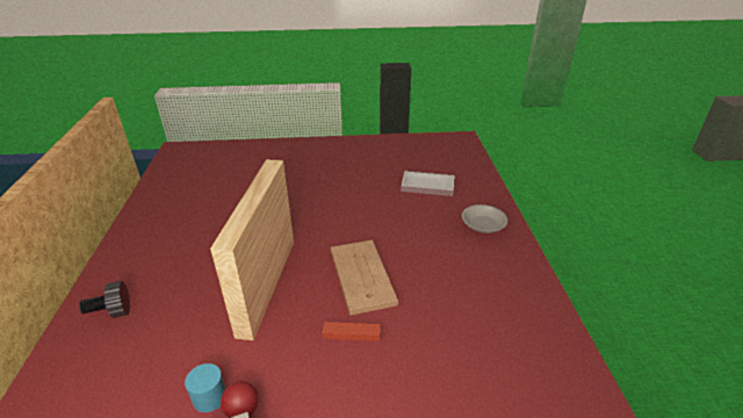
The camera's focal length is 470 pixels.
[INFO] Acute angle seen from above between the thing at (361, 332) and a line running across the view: 3 degrees
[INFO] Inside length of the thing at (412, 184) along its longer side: 9 centimeters
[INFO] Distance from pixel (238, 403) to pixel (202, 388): 5 centimeters
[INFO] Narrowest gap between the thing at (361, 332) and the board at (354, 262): 2 centimeters
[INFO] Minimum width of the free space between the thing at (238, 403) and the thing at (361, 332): 11 centimeters
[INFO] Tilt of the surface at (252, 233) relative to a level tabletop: 90 degrees
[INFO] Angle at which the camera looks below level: 36 degrees
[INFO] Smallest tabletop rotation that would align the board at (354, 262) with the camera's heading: 15 degrees
